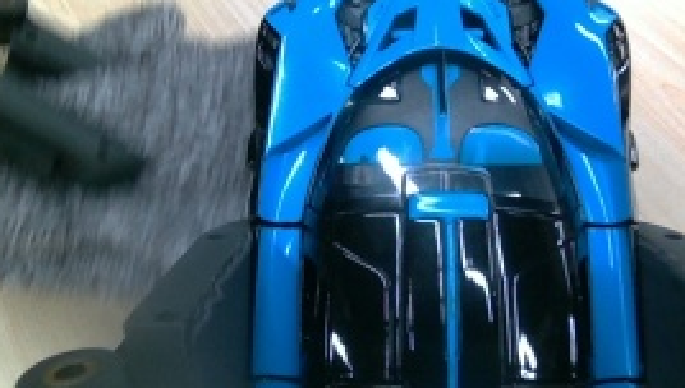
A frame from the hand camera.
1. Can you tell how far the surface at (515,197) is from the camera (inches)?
3.0 inches
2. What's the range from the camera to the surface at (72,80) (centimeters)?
15.4 centimeters
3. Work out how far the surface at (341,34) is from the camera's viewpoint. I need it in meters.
0.092 meters
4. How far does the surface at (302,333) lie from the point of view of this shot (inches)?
3.1 inches
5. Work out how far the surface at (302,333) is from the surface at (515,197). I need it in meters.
0.035 meters
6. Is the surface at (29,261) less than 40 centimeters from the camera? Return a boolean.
True
